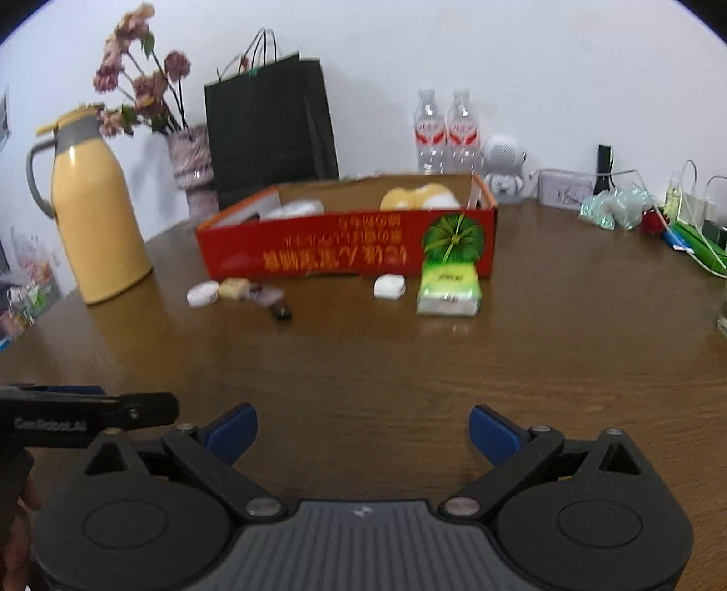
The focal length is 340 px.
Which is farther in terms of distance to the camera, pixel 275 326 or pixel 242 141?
pixel 242 141

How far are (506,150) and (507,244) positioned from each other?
0.262m

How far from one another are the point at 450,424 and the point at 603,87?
72.4cm

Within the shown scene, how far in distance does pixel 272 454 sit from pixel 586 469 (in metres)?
0.156

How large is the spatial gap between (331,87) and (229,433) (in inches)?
28.24

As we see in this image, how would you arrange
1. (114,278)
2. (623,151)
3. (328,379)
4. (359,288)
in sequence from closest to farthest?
(328,379)
(359,288)
(114,278)
(623,151)

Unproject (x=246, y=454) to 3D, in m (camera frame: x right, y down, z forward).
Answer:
(-0.067, 0.073, 0.173)

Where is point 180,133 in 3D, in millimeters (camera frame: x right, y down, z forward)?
(-410, -429, 580)

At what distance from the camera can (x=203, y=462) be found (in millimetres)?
69

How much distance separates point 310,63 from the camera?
515 mm

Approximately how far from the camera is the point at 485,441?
11.4cm

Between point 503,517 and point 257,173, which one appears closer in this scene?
point 503,517

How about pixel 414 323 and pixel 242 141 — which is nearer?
pixel 414 323

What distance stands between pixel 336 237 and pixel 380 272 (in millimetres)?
55

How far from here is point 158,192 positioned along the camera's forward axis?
2.708 feet

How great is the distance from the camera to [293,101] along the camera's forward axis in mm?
516

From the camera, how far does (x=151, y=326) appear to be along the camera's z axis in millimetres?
316

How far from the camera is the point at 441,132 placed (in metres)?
0.542

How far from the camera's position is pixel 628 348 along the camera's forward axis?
0.202 meters

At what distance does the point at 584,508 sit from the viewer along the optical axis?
4.8 cm

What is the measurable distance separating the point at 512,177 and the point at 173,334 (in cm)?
60.7

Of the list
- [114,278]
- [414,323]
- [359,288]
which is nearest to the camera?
[414,323]

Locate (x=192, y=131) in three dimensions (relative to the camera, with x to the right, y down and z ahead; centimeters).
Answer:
(-38.3, -43.2, 58.8)
